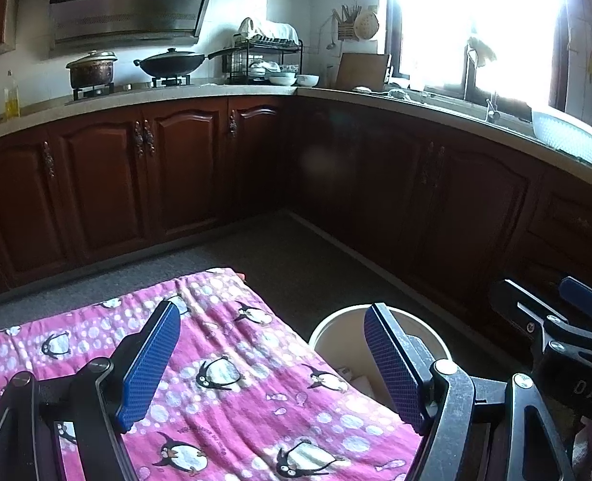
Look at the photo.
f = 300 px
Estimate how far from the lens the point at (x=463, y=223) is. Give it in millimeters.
969 millimeters

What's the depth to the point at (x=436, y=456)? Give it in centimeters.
4.9 centimeters

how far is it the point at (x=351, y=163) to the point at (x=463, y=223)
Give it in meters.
0.571 meters

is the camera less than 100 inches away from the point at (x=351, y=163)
yep

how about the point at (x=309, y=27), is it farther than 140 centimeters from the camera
yep

